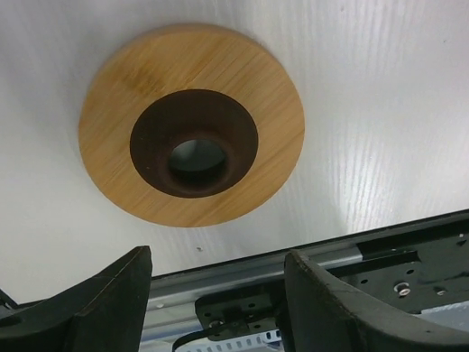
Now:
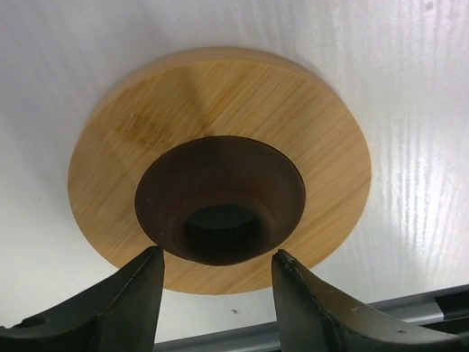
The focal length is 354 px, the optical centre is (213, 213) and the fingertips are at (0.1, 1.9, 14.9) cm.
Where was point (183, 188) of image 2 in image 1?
[170, 126]
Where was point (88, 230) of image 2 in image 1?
[90, 163]
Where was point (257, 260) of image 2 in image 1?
[221, 194]
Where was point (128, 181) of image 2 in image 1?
[127, 122]
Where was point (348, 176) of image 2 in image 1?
[288, 127]
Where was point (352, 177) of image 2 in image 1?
[291, 128]
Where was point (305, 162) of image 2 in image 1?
[258, 114]
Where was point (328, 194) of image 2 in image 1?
[274, 141]
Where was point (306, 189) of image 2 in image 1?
[258, 135]
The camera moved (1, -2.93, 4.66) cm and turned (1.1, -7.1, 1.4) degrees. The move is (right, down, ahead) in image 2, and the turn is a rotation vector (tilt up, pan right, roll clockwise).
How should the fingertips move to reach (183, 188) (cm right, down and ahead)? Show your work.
Same point in image 1: (170, 126)
Lens distortion: small
Without the rotation = (170, 126) rotated by (-1.1, 7.1, -1.4) degrees = (212, 134)
Parallax in y = 134 - 188 = -54 px
Pixels from centre = 134 - 213 = -79 px
Depth = (focal length * move down - pixels from centre * move ahead) / parallax = (354 * (-2.93) - (-79) * 4.66) / (-54) = (-1037.22 - (-368.14)) / (-54) = -669.08 / (-54) = 12.4 cm
Right of the camera = (x - centre x) * depth / focal length = (183 - 213) * 12.4 / 354 = -1.1 cm
Down from the camera = (y - centre y) * depth / focal length = (188 - 213) * 12.4 / 354 = -0.9 cm
Offset = (right, down, depth) - fingertips = (-1.1, -0.9, 12.4) - (0.1, 1.9, 14.9) = (-1.2, -2.8, -2.5) cm
Between the fingers? no
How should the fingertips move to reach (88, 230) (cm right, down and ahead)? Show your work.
Same point in image 1: (90, 163)
Lens distortion: small
Without the rotation = (90, 163) rotated by (-1.1, 7.1, -1.4) degrees = (137, 174)
Parallax in y = 174 - 230 = -56 px
Pixels from centre = 174 - 213 = -39 px
Depth = (focal length * move down - pixels from centre * move ahead) / parallax = (354 * (-2.93) - (-39) * 4.66) / (-56) = (-1037.22 - (-181.74)) / (-56) = -855.48 / (-56) = 15.3 cm
Right of the camera = (x - centre x) * depth / focal length = (88 - 213) * 15.3 / 354 = -5.4 cm
Down from the camera = (y - centre y) * depth / focal length = (230 - 213) * 15.3 / 354 = 0.7 cm
Offset = (right, down, depth) - fingertips = (-5.4, 0.7, 15.3) - (0.1, 1.9, 14.9) = (-5.5, -1.2, 0.4) cm
Between the fingers? no
